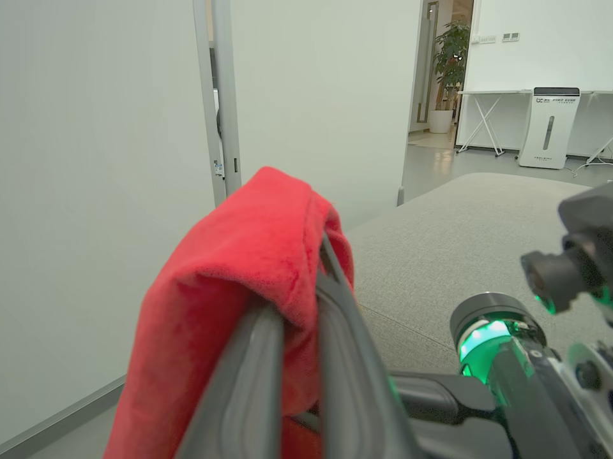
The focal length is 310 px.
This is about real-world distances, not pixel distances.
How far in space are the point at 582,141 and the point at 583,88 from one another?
1.383 feet

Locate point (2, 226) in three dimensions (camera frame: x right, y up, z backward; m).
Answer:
(-0.440, 0.004, -0.419)

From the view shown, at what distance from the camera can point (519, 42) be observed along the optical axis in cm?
283.2

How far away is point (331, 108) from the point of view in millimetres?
916

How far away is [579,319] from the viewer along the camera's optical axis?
0.391m

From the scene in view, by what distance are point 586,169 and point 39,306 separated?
129.55 inches

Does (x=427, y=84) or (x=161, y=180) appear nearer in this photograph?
(x=161, y=180)

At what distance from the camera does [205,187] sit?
2.199 feet

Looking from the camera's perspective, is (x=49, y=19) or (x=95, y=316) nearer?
(x=49, y=19)

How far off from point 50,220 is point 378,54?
1.025 meters

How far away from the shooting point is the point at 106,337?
57.9cm

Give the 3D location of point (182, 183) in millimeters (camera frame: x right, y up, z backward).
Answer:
(-252, 94, -627)

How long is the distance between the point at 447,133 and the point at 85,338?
16.207 ft

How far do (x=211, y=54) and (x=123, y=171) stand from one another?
0.295m

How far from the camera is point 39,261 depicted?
466mm

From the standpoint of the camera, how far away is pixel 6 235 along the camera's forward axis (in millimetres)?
425

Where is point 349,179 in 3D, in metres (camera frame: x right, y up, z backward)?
(0.148, 0.171, -1.079)

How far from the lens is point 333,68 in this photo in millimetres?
878

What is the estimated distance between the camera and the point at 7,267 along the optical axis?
0.435 m

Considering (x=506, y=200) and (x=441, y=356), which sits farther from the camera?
(x=506, y=200)

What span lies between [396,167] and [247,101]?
2.696 feet

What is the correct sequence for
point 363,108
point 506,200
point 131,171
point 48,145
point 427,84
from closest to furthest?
point 48,145
point 131,171
point 506,200
point 363,108
point 427,84

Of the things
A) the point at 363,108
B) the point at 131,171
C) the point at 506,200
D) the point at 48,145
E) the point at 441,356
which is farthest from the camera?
the point at 363,108
